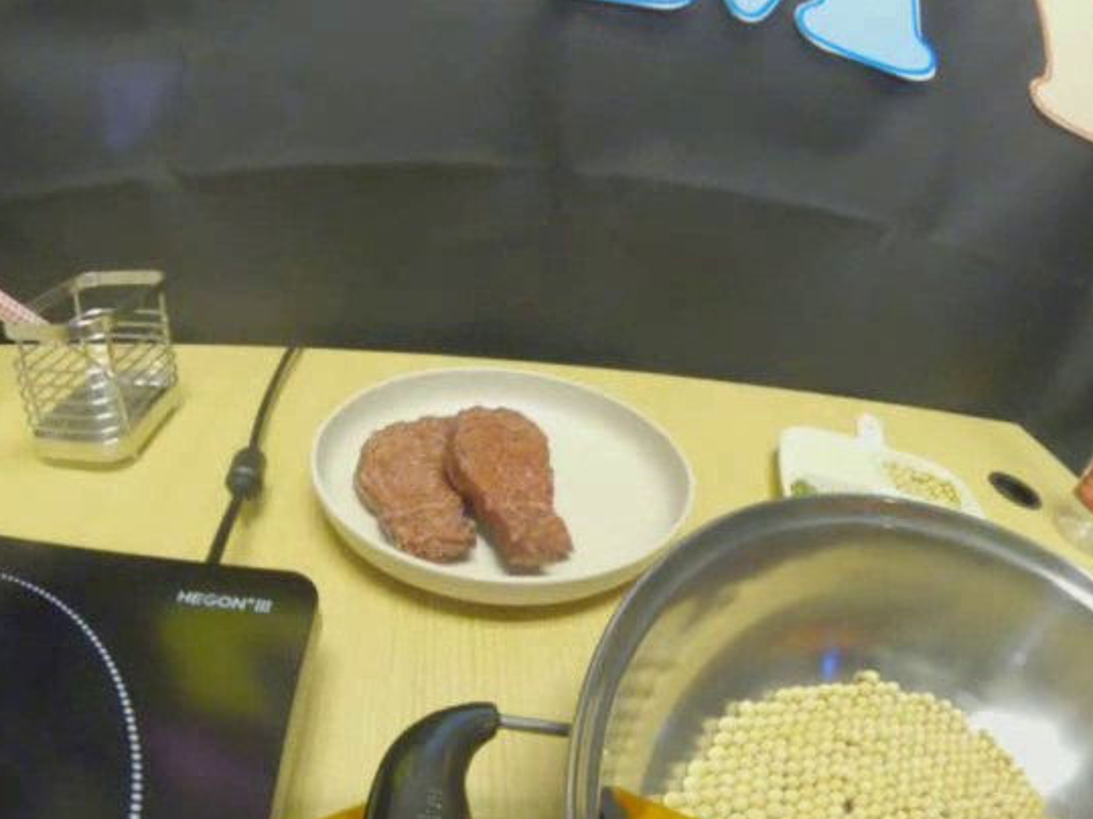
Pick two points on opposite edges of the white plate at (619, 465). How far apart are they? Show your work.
Physical size ≈ 21.2 cm
Opposite edges: (315, 487), (692, 487)
Apparent size = 692 − 315 = 377 px
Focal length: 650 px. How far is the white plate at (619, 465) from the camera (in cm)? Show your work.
Depth = focal length × physical size / apparent size = 650 × 21.2 / 377 = 36.6 cm
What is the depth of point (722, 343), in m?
0.56
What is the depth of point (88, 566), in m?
0.21
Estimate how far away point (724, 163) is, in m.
0.46
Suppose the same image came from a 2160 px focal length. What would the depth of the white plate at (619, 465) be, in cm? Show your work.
Depth = focal length × physical size / apparent size = 2160 × 21.2 / 377 = 121.5 cm
